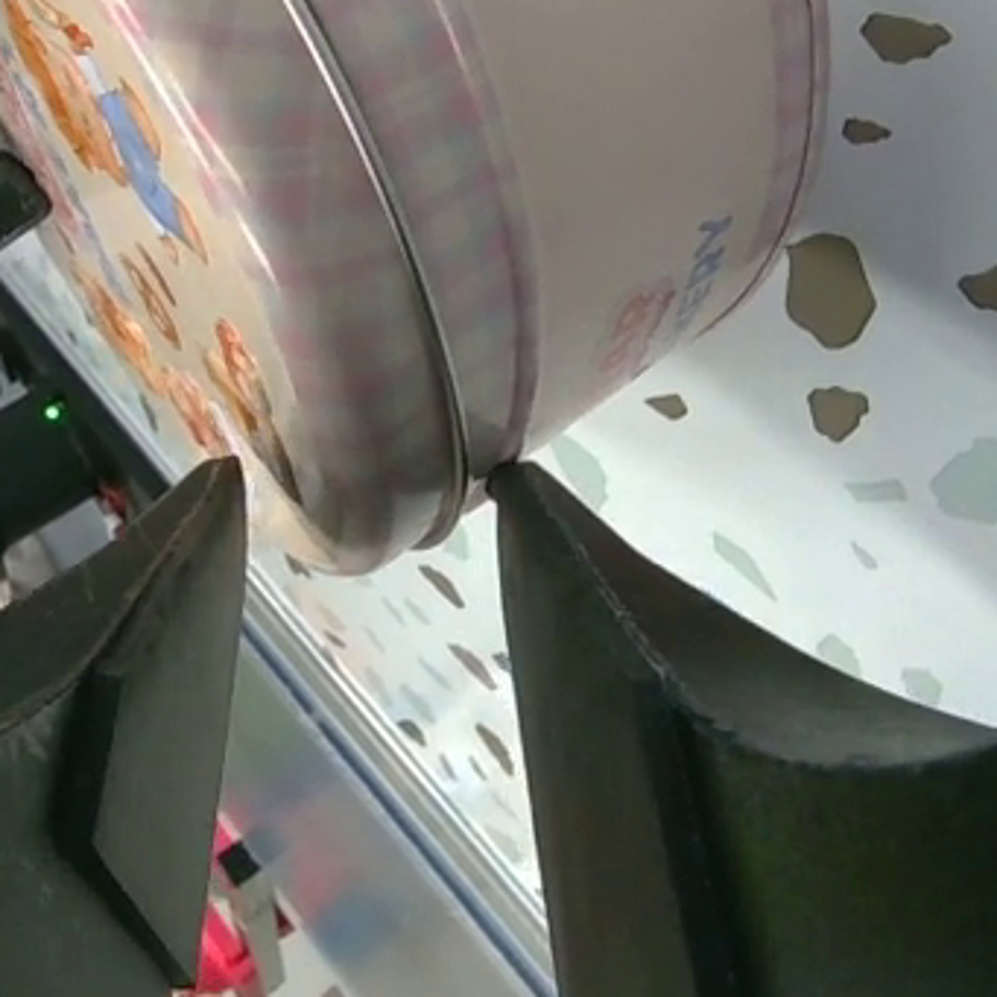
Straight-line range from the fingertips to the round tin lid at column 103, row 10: 2.8 inches.
